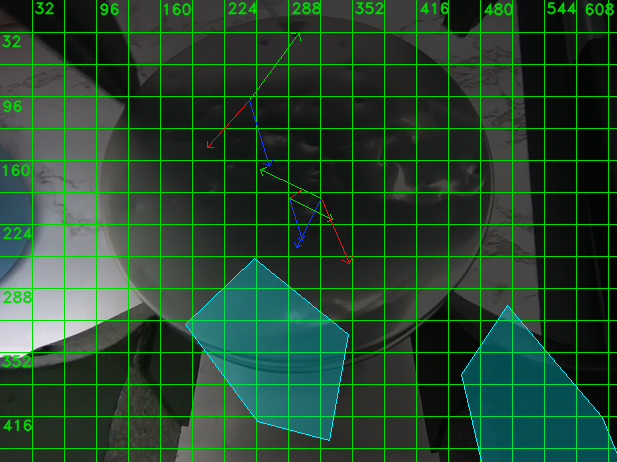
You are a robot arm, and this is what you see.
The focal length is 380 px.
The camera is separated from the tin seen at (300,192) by 7.5 centimeters.
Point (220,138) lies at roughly 8.0 centimeters from the camera.
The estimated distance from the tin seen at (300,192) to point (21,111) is 22.6 centimeters.
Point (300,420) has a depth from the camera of 15.3 centimeters.
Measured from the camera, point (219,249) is 7.2 centimeters away.
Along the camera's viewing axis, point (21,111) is 21.6 centimeters out.
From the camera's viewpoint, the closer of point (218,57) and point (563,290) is point (218,57).
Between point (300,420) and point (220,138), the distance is 12.2 centimeters.
